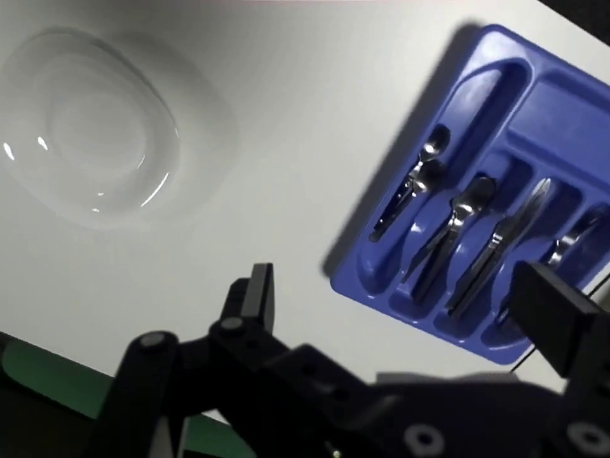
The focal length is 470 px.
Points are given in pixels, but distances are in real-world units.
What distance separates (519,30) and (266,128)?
27.9cm

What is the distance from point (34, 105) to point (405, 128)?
41.9 centimetres

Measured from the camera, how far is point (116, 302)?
0.66m

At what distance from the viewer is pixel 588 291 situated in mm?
586

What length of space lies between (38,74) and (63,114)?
0.153 ft

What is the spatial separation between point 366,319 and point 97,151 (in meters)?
0.40

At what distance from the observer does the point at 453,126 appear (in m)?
0.50

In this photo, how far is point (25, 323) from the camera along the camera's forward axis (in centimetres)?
68.8

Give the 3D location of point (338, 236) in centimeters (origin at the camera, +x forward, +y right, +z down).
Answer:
(58.2, 4.3, 0.9)

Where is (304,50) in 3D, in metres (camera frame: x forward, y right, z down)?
(0.487, 0.000, -0.187)

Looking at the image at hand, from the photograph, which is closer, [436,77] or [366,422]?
[366,422]

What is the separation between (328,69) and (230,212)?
0.21 metres

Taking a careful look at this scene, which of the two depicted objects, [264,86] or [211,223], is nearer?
[264,86]

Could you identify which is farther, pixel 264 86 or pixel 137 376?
pixel 264 86

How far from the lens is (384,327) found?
64.0 centimetres

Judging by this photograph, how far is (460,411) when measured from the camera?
9.0 centimetres

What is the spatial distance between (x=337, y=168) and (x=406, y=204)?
0.09 meters

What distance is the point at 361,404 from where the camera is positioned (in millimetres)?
84

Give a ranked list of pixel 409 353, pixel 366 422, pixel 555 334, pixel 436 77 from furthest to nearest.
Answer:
pixel 409 353 → pixel 436 77 → pixel 555 334 → pixel 366 422

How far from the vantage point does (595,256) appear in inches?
20.36

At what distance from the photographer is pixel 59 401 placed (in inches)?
28.92

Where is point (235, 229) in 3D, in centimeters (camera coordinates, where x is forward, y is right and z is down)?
(59.0, -8.8, 0.1)

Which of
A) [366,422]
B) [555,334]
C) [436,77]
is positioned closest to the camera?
[366,422]
